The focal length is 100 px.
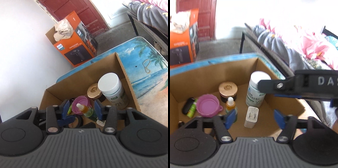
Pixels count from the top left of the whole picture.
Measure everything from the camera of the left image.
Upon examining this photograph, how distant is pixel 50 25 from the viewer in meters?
1.474

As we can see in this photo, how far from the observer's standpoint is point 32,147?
38 mm

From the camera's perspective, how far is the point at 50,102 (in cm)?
36.9

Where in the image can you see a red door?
(80, 14)

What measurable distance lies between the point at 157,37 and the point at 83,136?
71.6 centimetres

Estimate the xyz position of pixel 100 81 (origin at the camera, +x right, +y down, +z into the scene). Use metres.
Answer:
(0.039, -0.006, 0.224)

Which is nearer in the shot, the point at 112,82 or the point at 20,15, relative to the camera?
the point at 112,82

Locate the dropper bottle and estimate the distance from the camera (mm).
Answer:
[86,110], 246 mm

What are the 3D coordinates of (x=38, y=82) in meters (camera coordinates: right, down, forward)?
(-0.525, -0.010, 1.033)

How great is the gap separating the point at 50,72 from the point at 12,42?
2.105ft

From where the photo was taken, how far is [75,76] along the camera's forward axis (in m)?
0.320

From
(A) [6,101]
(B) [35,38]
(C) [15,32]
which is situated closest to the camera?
(A) [6,101]

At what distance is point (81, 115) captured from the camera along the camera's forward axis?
1.087ft

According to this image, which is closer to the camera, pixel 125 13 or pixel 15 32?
pixel 15 32

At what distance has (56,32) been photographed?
1.195 m

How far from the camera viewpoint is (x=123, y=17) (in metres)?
1.410

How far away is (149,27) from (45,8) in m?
1.906

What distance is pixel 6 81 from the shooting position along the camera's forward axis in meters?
0.701

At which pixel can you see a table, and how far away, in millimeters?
(151,72), 261 millimeters

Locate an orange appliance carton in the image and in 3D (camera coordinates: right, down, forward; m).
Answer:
(76, 49), at (-0.106, -0.480, 1.273)

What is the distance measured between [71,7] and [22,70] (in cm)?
147.1
